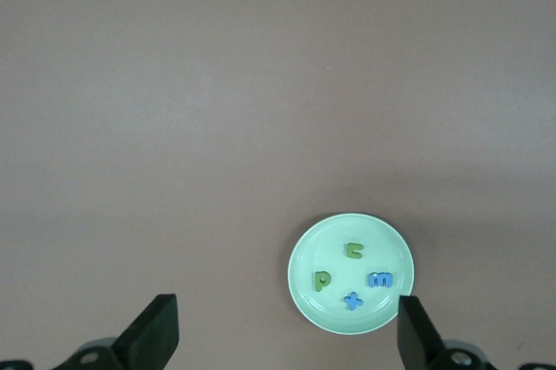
Is the gap between the fingertips and the green plate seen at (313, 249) smaller than 300 mm? Yes or no?
=> No.
